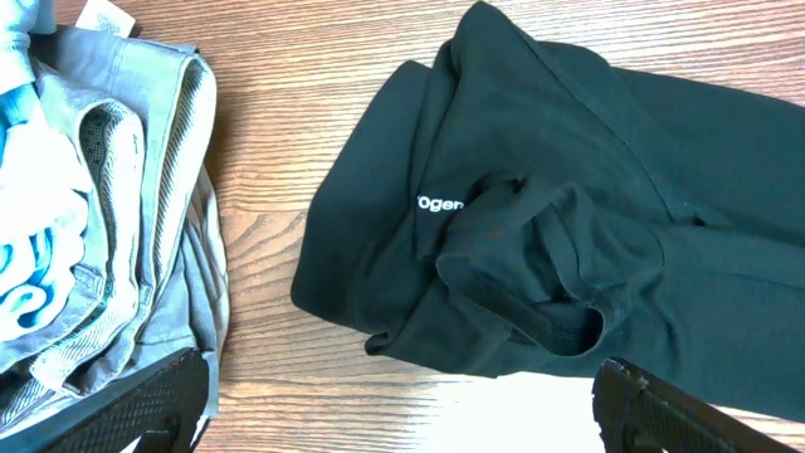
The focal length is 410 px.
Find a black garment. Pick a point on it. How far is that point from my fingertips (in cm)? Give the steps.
Where the fingertips would meet: pixel (400, 372), depth ≈ 9.5 cm
Black garment: pixel (616, 249), depth ≈ 26.0 cm
Ahead = object depth - fingertip depth = 26.0 - 9.5 = 16.5 cm
Right of the fingertips ≈ 13.7 cm
Down from the fingertips ≈ -1.9 cm
Straight-line distance = sqrt(ahead^2 + right^2 + down^2) = sqrt(16.5^2 + 13.7^2 + (-1.9)^2) = 21.5 cm
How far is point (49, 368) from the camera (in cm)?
21.5
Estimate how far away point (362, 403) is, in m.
0.29
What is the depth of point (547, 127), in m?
0.27
